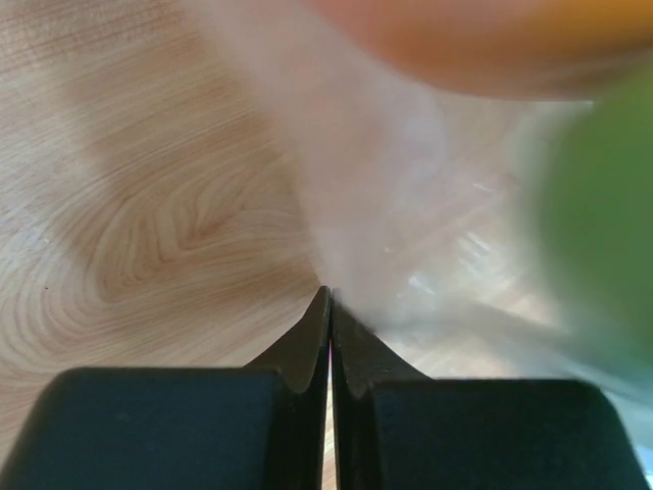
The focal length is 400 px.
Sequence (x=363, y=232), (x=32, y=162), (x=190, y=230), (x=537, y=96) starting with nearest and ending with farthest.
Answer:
(x=32, y=162), (x=190, y=230), (x=363, y=232), (x=537, y=96)

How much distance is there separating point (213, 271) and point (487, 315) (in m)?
0.144

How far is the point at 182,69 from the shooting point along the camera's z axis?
0.113 meters

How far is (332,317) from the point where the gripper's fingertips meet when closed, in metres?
0.034

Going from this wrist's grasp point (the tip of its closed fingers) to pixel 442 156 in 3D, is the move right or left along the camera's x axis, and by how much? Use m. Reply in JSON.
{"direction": "right", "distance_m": 0.047}

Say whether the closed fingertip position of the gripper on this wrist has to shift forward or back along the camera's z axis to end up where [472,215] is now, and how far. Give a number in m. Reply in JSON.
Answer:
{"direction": "forward", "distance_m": 0.034}

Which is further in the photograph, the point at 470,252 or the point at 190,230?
the point at 470,252

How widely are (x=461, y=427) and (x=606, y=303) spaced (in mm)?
268

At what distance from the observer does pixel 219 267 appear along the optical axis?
0.436ft

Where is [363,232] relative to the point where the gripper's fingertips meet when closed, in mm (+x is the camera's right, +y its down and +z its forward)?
(13, -27, 8)

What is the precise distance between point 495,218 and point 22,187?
182mm

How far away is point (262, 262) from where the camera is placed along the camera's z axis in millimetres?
140

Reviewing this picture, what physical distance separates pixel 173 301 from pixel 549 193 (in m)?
0.187

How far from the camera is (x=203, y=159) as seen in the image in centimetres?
12.2

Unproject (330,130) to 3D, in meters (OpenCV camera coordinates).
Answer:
(-0.001, -0.041, 0.139)

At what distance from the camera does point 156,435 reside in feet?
0.098

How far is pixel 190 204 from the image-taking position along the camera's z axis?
0.404 ft

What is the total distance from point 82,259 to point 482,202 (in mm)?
160

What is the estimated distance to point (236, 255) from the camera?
134mm

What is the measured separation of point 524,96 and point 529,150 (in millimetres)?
25

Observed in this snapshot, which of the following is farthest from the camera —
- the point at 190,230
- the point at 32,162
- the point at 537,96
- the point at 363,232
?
the point at 537,96

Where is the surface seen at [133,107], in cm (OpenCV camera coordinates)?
(-5.6, -3.9, 11.0)

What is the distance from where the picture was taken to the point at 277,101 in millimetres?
128

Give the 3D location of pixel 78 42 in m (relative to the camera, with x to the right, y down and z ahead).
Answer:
(-0.065, -0.052, 0.100)

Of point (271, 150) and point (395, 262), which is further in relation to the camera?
point (395, 262)

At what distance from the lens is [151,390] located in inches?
1.27

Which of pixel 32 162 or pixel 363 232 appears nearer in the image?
pixel 32 162
